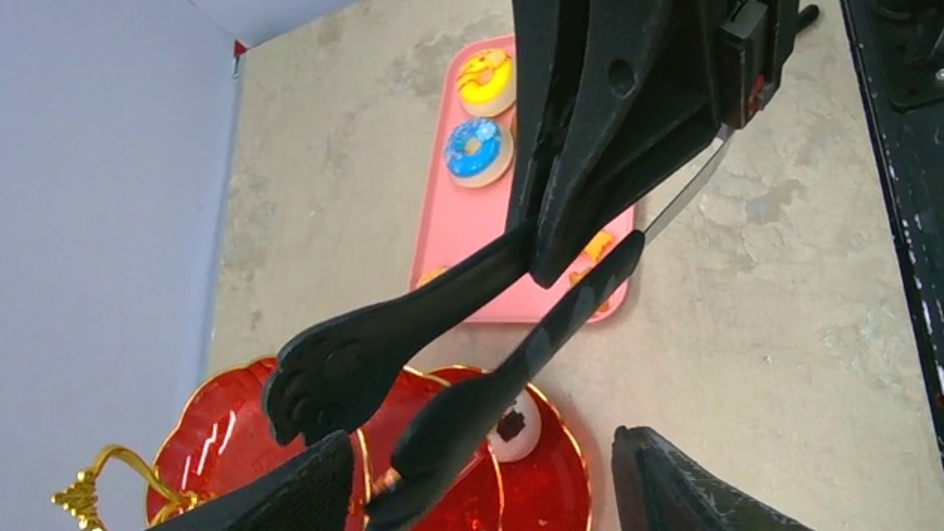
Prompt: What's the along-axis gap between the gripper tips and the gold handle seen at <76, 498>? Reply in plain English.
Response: The gold handle seen at <76, 498> is 4.2 centimetres ahead.

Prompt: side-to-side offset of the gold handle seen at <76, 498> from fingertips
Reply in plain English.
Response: Roughly 17.2 centimetres left.

